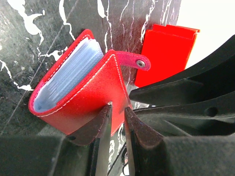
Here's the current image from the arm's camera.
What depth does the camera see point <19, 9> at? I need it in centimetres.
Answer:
Seen from the camera, point <19, 9> lies at a depth of 8cm.
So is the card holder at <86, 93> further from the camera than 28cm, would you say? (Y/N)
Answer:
N
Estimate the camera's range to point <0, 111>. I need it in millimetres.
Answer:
The distance between the lens and point <0, 111> is 94mm.
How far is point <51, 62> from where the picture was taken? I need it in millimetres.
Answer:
The depth of point <51, 62> is 115mm.
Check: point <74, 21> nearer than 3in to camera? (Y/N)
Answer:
N
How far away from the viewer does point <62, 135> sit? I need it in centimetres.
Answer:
The distance from the camera to point <62, 135> is 16cm.
